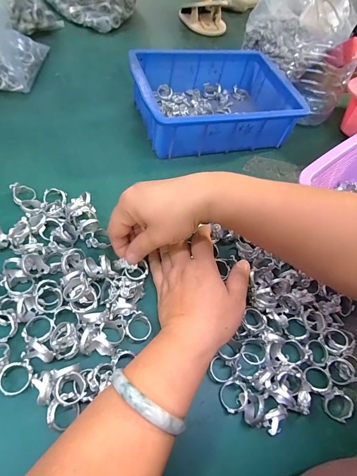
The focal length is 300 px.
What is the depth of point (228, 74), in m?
0.44
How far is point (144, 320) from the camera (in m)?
0.28
